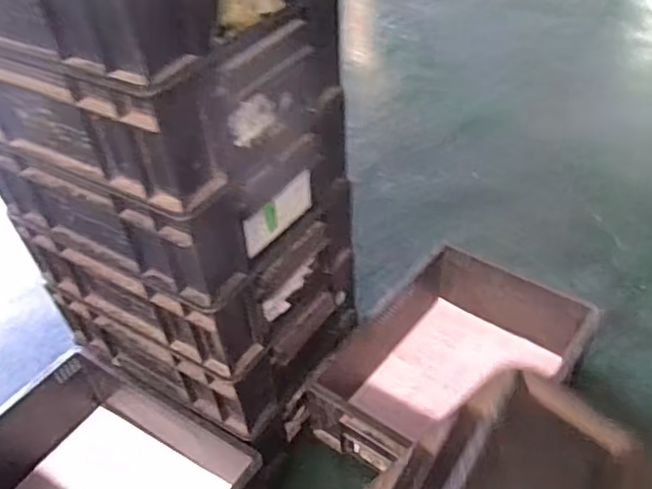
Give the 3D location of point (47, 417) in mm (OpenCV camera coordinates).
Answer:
(-381, 237, 815)

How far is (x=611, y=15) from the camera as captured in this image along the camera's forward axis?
2.089 metres

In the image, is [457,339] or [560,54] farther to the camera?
[560,54]

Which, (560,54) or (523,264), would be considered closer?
(523,264)

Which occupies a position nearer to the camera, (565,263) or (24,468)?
(24,468)

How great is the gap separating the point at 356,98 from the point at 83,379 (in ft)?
3.621

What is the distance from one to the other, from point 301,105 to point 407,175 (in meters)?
0.777

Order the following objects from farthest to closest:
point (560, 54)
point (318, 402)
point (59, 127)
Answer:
point (560, 54), point (318, 402), point (59, 127)

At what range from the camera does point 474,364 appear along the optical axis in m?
0.891

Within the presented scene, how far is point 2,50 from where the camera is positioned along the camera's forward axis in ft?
1.665

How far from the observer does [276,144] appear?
0.578 metres

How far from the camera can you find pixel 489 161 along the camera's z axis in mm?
1387

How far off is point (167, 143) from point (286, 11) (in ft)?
0.527

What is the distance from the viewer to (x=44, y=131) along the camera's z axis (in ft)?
1.818

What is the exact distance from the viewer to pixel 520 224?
1.184 metres

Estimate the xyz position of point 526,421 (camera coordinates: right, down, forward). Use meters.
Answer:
(0.073, 0.065, 0.222)

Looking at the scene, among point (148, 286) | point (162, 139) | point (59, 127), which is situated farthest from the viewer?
point (148, 286)

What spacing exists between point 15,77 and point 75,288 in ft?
1.015

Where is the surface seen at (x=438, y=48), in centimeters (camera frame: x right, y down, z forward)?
(33.6, -58.2, 188.8)

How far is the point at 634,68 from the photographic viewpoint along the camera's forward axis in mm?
1723

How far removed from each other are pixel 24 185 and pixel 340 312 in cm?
41.8

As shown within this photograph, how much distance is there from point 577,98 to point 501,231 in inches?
25.69

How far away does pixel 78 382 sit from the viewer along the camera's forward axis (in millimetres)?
839
